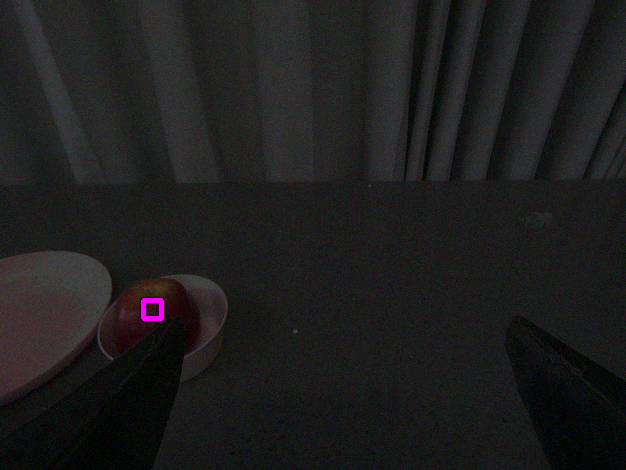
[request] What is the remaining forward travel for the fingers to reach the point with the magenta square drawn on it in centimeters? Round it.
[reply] 19 cm along the approach axis.
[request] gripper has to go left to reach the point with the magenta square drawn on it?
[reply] yes
